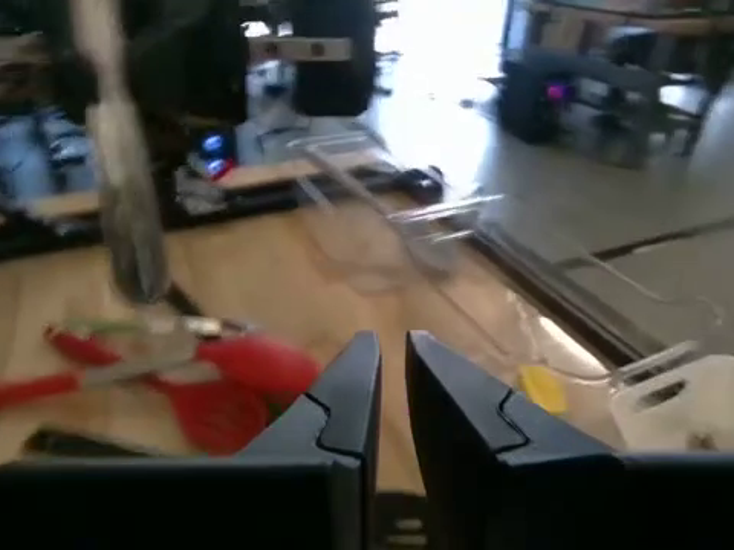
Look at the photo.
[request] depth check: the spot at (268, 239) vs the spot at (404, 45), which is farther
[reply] The spot at (404, 45)
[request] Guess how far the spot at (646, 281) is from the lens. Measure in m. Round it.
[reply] 2.1 m
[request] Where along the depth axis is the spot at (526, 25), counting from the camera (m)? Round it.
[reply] 3.5 m
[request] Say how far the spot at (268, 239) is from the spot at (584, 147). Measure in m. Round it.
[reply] 3.3 m
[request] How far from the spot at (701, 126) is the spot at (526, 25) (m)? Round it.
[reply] 1.4 m
